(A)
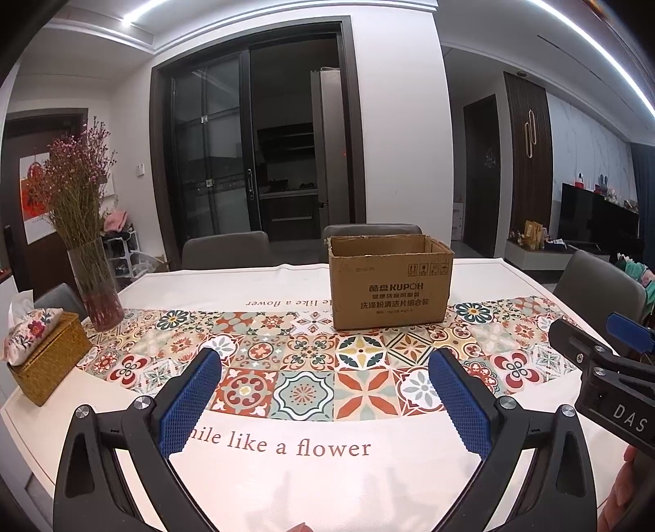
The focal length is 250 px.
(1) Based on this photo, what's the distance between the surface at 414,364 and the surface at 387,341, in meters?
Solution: 0.08
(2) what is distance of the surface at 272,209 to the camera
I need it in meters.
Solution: 3.51
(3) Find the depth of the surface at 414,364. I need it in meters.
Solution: 0.39
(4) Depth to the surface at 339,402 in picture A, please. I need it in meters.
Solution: 0.33
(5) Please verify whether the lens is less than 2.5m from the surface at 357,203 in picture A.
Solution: Yes
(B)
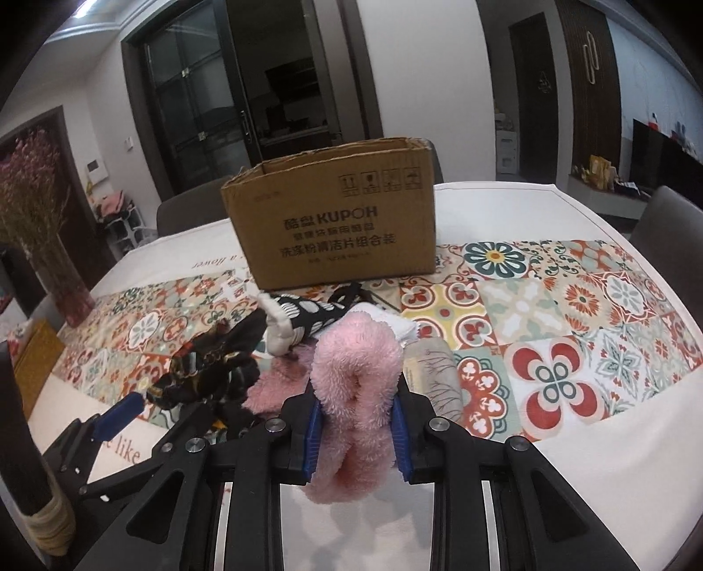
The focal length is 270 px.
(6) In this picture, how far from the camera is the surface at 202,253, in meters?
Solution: 0.53
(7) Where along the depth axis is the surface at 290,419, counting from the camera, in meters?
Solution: 0.08
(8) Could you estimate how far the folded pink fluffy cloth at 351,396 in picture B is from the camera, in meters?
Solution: 0.10
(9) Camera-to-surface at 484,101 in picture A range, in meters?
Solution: 2.09
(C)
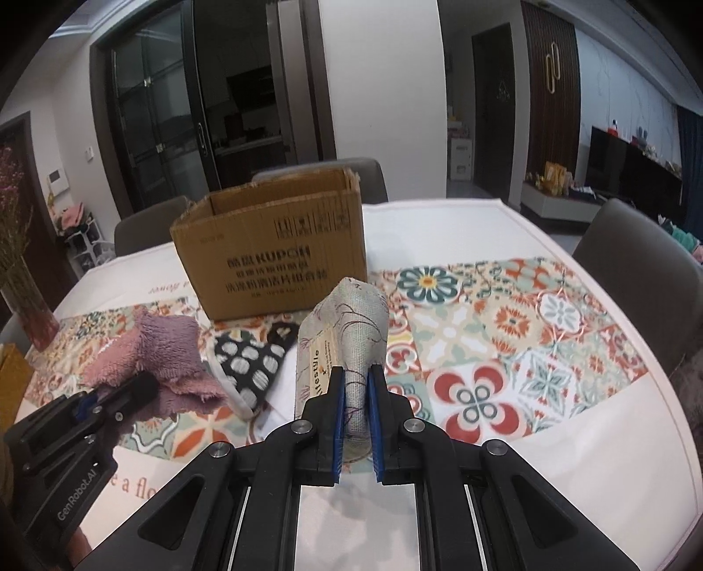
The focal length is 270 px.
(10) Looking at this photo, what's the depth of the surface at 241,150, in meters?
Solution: 2.77
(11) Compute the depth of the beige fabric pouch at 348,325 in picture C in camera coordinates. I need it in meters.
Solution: 0.13
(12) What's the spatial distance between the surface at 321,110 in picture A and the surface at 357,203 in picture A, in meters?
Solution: 0.75
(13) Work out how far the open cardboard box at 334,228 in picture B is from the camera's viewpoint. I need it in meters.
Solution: 0.29
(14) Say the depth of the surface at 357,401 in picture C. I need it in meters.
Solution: 0.11
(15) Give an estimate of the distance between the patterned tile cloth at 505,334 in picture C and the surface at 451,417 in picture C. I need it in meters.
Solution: 0.13
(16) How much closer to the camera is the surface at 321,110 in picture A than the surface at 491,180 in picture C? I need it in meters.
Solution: 1.20
